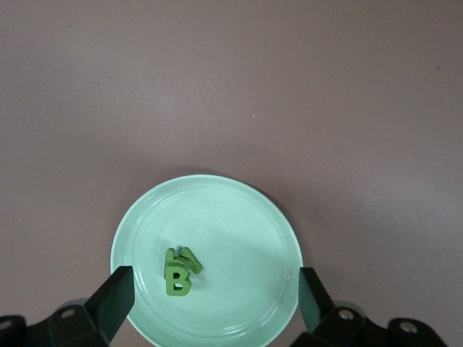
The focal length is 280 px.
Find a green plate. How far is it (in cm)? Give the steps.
Pixel: (240, 303)
Endpoints: (111, 260), (302, 260)
Span in pixels = 302 - 111 = 191 px
True span ~ 19.6 cm
Distance = focal length * true span / span in pixels = 280 * 19.6 / 191 = 28.7 cm
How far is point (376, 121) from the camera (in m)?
0.287
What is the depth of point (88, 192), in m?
0.315
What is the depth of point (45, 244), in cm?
32.4
